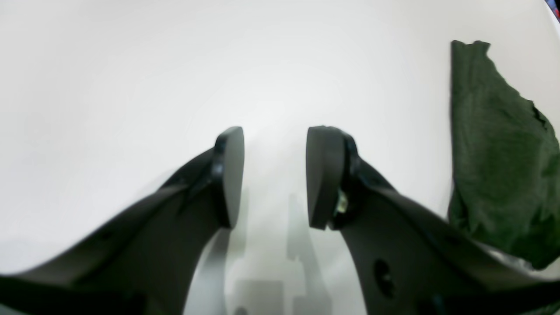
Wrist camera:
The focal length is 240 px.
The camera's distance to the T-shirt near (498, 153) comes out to 26.3 cm.
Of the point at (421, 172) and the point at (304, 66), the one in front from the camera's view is the point at (304, 66).
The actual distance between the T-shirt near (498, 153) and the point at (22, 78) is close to 40.8 cm.
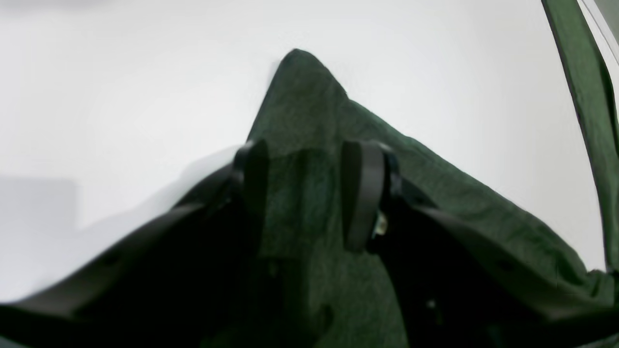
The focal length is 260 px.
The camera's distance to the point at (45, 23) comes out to 9.8 cm.
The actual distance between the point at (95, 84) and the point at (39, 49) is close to 2.1 cm.
